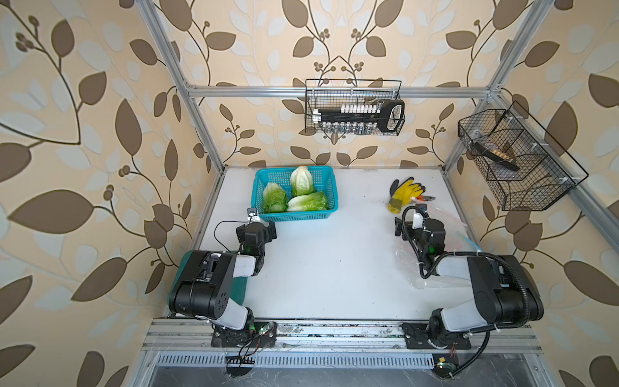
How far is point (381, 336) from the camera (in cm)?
76.1
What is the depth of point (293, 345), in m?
0.74
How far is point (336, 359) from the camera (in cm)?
71.5
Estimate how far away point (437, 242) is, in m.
0.72
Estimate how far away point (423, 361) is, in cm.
71.0
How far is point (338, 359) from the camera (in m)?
0.71
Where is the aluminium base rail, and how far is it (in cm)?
(338, 345), 74.7 cm
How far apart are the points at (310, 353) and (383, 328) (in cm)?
24.2
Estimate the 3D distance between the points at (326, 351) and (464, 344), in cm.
42.8
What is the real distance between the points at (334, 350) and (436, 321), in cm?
31.4
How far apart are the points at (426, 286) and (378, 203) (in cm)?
38.9
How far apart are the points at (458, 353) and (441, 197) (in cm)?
61.3
